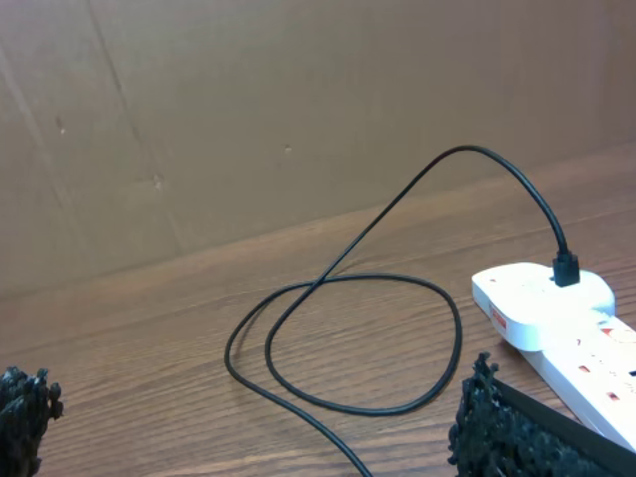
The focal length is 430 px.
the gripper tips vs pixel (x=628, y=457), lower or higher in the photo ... Higher
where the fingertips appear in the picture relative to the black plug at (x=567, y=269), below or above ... Below
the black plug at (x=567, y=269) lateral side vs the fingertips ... Right
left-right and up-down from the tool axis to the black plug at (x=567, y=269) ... Right by 227 mm and down by 81 mm
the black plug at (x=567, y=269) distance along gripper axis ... 205 mm
